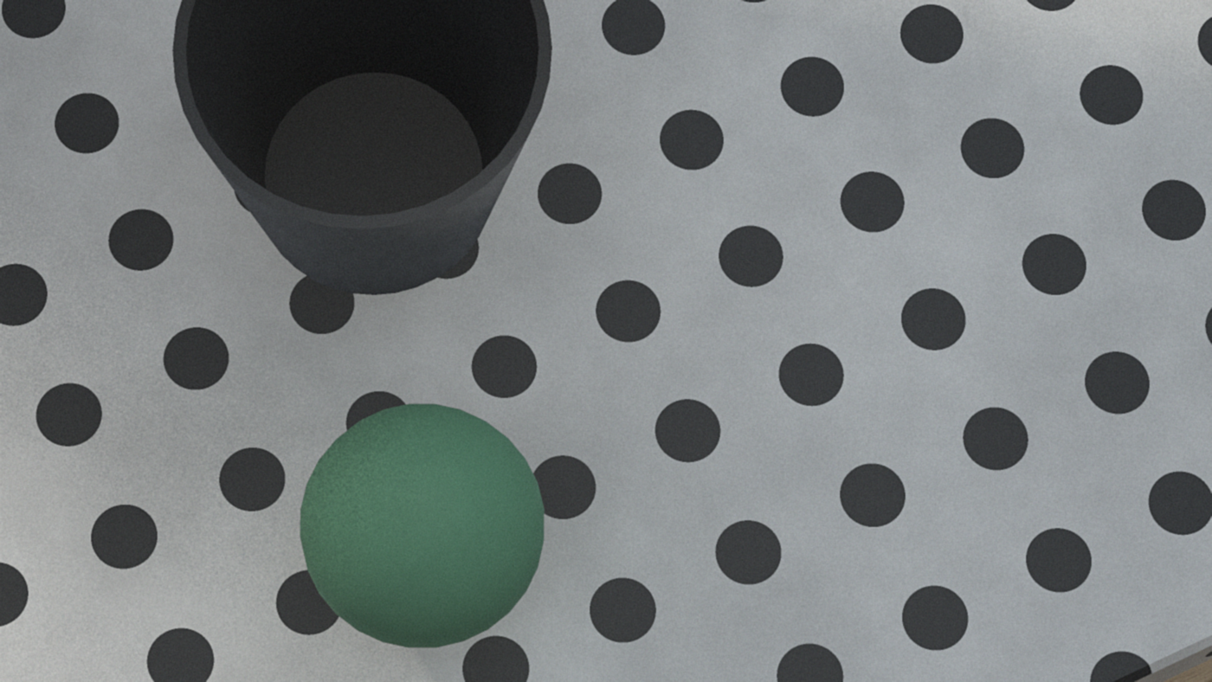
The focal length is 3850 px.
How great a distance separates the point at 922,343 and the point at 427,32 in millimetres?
142

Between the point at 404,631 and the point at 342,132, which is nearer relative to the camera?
the point at 404,631

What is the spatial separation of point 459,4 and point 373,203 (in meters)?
0.061

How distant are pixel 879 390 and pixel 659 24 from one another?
0.108 meters

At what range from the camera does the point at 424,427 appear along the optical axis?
876mm

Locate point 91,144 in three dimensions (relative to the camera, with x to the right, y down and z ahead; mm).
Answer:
(-127, -48, 947)

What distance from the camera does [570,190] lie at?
94.7 cm

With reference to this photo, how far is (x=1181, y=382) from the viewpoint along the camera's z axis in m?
0.937

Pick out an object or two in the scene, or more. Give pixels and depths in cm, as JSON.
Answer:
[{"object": "cup", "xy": [364, 123], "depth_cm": 94.6}]

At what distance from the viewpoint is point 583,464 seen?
0.927 meters

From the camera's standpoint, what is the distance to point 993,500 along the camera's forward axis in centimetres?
92.7

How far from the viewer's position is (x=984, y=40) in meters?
0.962

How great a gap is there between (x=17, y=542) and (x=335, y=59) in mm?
140

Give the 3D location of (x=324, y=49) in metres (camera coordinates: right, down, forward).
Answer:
(-0.068, -0.071, 0.934)

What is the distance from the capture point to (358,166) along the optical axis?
0.943 meters

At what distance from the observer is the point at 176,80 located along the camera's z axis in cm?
85.7

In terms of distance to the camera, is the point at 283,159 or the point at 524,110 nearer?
the point at 524,110
